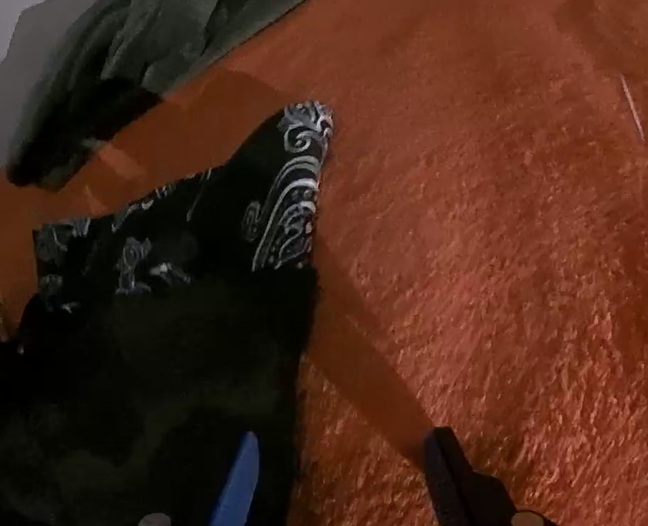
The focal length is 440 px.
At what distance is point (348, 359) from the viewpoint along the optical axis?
0.156 metres

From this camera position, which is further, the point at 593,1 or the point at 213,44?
the point at 213,44

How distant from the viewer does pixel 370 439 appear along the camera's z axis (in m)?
0.136

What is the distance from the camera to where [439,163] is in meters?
0.178

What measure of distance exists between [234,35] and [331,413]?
1.095 ft

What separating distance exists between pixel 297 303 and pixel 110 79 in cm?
34.2

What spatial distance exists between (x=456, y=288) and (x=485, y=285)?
0.035 ft

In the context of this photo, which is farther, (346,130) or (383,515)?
(346,130)

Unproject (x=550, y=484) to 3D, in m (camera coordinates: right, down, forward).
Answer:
(0.063, 0.060, 0.100)

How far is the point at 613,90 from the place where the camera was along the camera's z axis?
149mm

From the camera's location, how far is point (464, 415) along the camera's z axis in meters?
0.124

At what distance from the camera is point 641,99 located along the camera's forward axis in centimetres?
14.1

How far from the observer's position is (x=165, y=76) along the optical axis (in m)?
0.372

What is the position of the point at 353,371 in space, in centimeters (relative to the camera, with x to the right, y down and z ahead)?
(1.0, 3.8, 15.2)

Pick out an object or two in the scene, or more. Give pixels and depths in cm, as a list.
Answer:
- orange plush cover (593, 270): 12.3 cm

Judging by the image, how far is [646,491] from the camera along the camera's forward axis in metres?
0.083

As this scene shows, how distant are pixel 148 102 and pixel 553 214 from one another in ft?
1.268

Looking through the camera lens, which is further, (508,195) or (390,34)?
(390,34)
